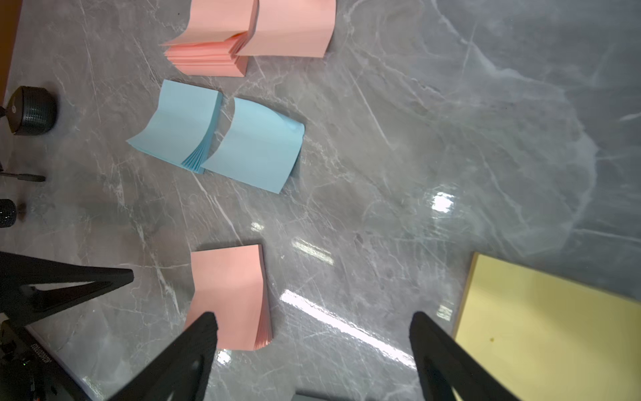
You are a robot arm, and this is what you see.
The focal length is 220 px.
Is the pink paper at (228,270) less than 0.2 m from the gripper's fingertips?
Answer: Yes
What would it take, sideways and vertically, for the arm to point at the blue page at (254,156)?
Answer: Left 0.053 m, up 0.029 m
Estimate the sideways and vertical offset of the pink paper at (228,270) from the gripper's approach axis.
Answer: Left 0.080 m, down 0.062 m
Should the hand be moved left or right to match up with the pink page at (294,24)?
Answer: Left
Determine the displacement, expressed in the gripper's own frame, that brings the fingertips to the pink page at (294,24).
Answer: Left 0.018 m, up 0.125 m, forward 0.173 m
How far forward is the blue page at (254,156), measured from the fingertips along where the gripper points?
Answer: 0.126 m
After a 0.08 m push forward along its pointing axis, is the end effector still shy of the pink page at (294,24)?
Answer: Yes
